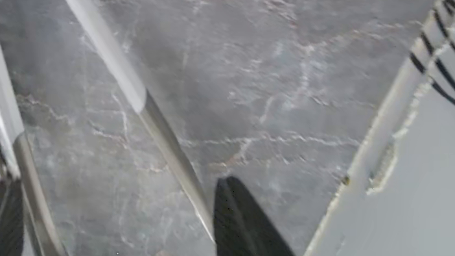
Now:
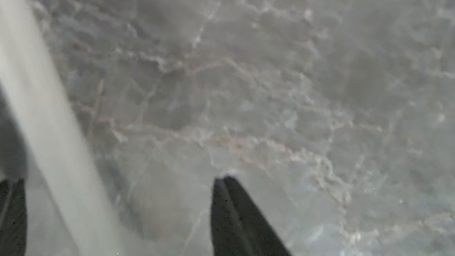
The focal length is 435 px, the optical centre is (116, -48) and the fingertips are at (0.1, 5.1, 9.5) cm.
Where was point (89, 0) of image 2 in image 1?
out of view
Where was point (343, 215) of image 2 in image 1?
[294, 30]
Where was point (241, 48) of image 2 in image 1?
out of view
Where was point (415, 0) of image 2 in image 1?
out of view
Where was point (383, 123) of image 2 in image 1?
out of view
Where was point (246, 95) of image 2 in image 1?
out of view
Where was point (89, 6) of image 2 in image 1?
out of view
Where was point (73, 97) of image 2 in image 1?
out of view
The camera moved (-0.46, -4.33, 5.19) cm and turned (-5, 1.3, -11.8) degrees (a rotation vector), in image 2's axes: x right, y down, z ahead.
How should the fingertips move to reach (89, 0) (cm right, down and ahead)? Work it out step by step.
In image 1: out of view, so can't triangulate
Estimated depth ~ 9.0 cm
Right of the camera = (x - centre x) * depth / focal length = (89 - 116) * 9.0 / 435 = -0.6 cm
Down from the camera = (y - centre y) * depth / focal length = (0 - (-48)) * 9.0 / 435 = 1.0 cm
Offset = (right, down, depth) - fingertips = (-0.6, 1.0, 9.0) - (0.1, 5.1, 9.5) = (-0.7, -4.1, -0.5) cm
Between the fingers? no
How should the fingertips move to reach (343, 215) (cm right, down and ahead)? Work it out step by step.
In image 1: (294, 30)
Lens distortion: small
Corrected for the turn = (294, 30) rotated by (5, -1.3, 11.8) degrees = (265, 24)
Disparity in y = 24 - 215 = -191 px
Pixels from centre = 24 - (-48) = 72 px
Depth = (focal length * move down - pixels from centre * move ahead) / disparity = (435 * (-4.33) - 72 * 5.19) / (-191) = (-1883.55 - 373.68) / (-191) = -2257.23 / (-191) = 11.8 cm
Right of the camera ~ 6.2 cm
Down from the camera ~ 6.7 cm
Offset = (right, down, depth) - fingertips = (6.2, 6.7, 11.8) - (0.1, 5.1, 9.5) = (6.1, 1.6, 2.3) cm
Between the fingers? no
